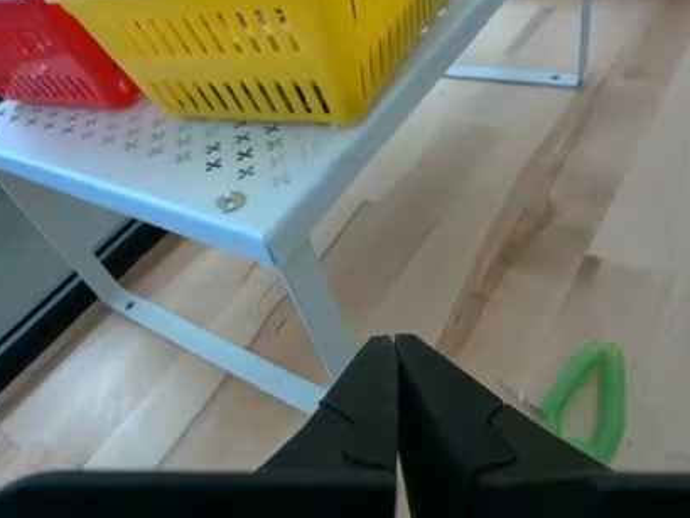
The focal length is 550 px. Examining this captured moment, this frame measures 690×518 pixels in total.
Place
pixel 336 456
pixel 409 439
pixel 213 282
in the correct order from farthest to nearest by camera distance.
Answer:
pixel 213 282 > pixel 409 439 > pixel 336 456

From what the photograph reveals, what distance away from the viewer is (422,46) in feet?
0.69

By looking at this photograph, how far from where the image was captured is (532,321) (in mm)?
274

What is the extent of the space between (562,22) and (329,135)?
37.8 centimetres

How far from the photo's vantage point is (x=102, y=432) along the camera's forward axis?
0.29 meters

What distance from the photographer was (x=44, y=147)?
23.3cm

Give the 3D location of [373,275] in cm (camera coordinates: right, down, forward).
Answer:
(1.7, 1.0, 32.3)

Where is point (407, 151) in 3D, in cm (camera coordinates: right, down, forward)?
(4.5, -7.8, 39.8)

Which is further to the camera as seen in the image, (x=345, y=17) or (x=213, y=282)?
(x=213, y=282)

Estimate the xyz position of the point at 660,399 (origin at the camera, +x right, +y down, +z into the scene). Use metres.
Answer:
(0.135, 0.060, 0.231)

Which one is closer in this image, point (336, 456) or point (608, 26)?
point (336, 456)

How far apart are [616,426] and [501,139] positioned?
0.22m

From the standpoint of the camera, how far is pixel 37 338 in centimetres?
34.7

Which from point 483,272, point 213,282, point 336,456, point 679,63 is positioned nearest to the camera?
point 336,456

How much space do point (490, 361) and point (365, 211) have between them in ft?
0.46

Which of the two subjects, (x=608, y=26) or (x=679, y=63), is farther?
(x=608, y=26)

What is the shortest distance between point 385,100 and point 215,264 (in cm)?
21.2

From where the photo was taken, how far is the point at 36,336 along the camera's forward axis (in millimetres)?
346

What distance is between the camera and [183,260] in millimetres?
379

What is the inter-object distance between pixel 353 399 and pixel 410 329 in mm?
217

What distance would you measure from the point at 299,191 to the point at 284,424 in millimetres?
146

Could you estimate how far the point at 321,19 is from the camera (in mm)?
148

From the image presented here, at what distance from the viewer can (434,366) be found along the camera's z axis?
0.291 ft
